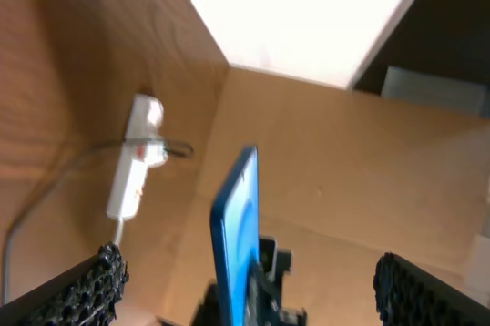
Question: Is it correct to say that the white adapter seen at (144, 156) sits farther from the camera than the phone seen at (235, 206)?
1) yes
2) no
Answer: 1

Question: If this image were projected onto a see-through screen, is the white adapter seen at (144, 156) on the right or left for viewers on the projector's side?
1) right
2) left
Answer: 2

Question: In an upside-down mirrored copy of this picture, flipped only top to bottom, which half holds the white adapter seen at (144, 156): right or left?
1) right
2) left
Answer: 2

